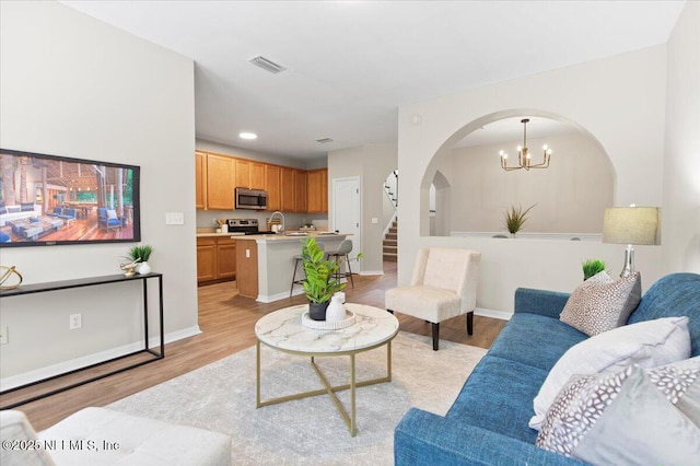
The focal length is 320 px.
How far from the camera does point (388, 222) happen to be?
10195 millimetres

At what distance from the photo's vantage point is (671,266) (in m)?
2.59

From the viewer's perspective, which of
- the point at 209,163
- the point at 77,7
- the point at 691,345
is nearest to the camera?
the point at 691,345

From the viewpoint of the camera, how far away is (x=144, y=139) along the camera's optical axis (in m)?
2.83

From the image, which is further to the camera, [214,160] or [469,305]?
[214,160]

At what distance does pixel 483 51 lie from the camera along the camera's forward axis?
304 cm

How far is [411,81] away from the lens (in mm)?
3656

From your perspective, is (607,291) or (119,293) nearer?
(607,291)

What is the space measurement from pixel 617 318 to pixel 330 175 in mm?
6141

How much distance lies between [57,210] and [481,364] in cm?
299

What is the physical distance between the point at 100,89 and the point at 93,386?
223cm

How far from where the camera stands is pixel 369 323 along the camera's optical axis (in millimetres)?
2070

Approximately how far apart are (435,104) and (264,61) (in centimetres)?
214

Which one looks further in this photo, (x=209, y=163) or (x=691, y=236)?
(x=209, y=163)

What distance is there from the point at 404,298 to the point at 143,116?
112 inches

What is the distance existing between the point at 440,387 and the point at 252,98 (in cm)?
388

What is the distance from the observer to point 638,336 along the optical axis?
1.04m

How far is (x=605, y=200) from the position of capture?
5723mm

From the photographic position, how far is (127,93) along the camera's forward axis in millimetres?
2713

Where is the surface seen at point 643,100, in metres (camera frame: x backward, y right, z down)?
(-2.97, 2.69, -1.22)

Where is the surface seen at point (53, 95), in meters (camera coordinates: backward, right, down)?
(-2.33, -2.13, -0.99)

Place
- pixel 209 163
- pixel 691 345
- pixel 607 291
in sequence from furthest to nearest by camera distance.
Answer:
pixel 209 163 → pixel 607 291 → pixel 691 345

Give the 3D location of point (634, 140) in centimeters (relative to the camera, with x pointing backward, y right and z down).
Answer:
(-302, 265, -86)
